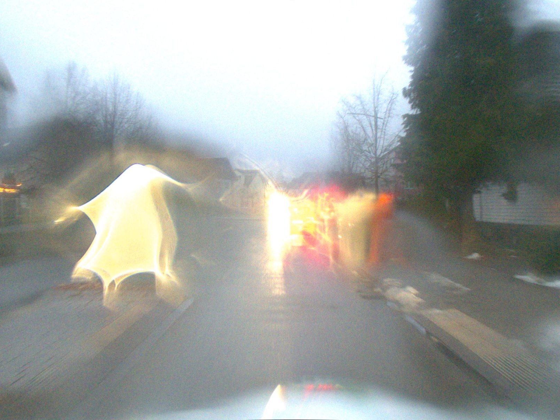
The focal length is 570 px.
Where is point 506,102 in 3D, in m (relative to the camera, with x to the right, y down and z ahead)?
(5.85, -2.65, 14.47)

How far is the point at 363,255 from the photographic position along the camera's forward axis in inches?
667

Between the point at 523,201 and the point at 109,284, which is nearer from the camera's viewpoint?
the point at 109,284

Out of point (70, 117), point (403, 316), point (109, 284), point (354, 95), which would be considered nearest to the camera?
point (403, 316)

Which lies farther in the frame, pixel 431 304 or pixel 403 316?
pixel 431 304

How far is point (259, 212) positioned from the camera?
188ft

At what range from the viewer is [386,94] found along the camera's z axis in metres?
17.4

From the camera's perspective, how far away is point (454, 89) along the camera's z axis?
15.6 meters

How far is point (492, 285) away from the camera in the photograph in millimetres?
10733

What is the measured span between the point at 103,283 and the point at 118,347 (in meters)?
3.82

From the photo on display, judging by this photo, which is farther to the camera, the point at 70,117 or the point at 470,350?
the point at 70,117

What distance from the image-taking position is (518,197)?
20.9 metres

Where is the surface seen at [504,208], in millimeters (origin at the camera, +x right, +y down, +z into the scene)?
(8893, -78, 22277)

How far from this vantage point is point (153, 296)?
8.96m

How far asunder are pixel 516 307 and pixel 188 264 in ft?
28.4

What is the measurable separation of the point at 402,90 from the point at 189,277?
365 inches

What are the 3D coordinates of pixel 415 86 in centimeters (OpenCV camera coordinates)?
(421, -365, 1740)

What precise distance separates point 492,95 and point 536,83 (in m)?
1.81

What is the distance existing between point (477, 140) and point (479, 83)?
1.92 meters

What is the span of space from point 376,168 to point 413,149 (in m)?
1.45

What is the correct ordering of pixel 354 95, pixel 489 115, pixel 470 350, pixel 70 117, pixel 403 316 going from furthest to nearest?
1. pixel 70 117
2. pixel 354 95
3. pixel 489 115
4. pixel 403 316
5. pixel 470 350

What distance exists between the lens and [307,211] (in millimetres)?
26606

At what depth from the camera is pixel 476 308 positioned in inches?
335
